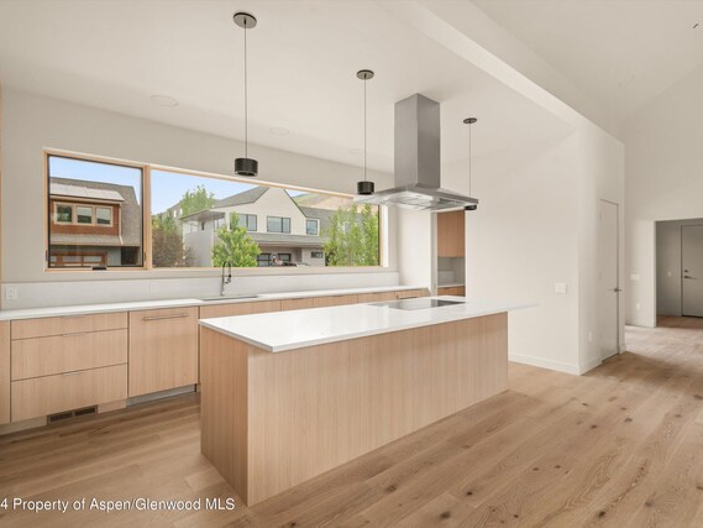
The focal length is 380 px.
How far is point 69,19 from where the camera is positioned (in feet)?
7.80

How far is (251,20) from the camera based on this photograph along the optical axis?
2327 millimetres

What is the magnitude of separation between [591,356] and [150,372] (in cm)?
472

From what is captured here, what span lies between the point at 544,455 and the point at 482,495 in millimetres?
690

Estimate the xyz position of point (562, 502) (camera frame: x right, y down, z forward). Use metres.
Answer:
(1.12, 1.26, 2.01)

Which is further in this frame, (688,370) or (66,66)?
(688,370)

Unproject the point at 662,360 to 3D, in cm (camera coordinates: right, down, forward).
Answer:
(396, 123, 481)

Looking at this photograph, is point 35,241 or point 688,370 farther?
point 688,370

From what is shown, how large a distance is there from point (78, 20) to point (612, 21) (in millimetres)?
5079

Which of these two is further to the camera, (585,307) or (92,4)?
(585,307)

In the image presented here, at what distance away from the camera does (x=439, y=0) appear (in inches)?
92.9

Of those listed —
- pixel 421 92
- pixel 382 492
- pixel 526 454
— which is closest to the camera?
pixel 382 492

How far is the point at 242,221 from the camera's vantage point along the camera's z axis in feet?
15.9

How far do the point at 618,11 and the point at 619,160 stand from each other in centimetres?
190

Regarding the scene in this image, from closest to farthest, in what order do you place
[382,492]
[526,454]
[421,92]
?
[382,492] → [526,454] → [421,92]

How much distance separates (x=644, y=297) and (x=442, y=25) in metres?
7.39

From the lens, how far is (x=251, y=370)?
1.99 meters

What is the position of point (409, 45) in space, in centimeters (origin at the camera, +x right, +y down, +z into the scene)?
(38, -144, 252)

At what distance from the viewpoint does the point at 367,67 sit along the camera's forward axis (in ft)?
9.36

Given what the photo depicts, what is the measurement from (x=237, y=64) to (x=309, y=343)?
2243mm

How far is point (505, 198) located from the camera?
486cm

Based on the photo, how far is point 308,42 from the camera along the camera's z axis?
2.55m

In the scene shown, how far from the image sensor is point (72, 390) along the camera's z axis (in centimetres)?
305
